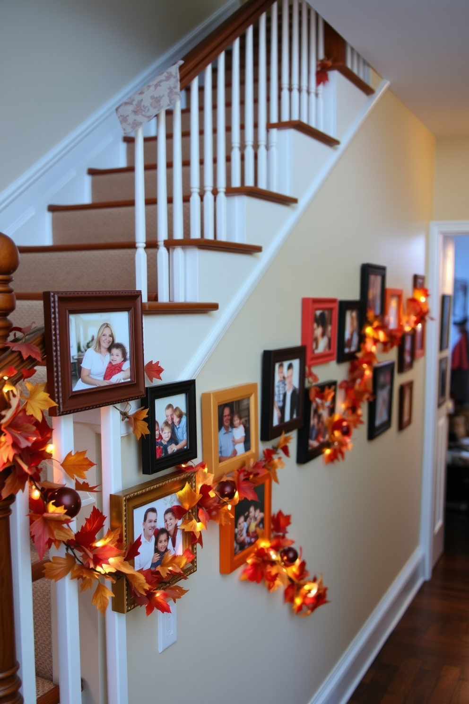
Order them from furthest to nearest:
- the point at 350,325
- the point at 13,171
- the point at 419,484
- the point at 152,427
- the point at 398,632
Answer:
the point at 419,484 > the point at 398,632 > the point at 350,325 > the point at 13,171 > the point at 152,427

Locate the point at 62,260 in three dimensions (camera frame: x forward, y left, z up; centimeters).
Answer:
(234, 61, 32)

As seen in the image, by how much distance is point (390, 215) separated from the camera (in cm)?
359

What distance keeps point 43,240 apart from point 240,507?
1404mm

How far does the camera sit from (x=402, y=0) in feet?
6.97

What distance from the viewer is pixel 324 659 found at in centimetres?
297

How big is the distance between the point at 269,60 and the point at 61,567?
9.99 ft

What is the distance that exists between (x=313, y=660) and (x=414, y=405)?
197 centimetres

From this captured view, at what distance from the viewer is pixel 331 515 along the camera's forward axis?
299cm

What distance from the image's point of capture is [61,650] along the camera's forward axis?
1.42 metres

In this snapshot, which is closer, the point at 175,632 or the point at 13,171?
the point at 175,632

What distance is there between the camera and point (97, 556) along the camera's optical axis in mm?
1364

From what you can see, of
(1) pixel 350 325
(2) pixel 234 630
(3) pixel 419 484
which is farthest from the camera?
(3) pixel 419 484

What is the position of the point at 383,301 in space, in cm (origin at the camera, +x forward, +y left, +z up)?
(346, -78, 26)

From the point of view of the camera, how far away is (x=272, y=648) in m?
2.43

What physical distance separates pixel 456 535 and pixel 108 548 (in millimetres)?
4749

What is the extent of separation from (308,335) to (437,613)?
2417 mm

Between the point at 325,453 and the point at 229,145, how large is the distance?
1.40 metres

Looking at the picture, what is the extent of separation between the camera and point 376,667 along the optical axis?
3.45 metres

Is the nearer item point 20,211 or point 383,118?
point 20,211

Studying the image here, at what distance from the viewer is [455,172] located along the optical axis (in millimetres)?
4316

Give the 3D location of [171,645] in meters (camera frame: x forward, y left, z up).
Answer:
(1.81, 0.17, -0.80)

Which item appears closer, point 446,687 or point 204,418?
point 204,418
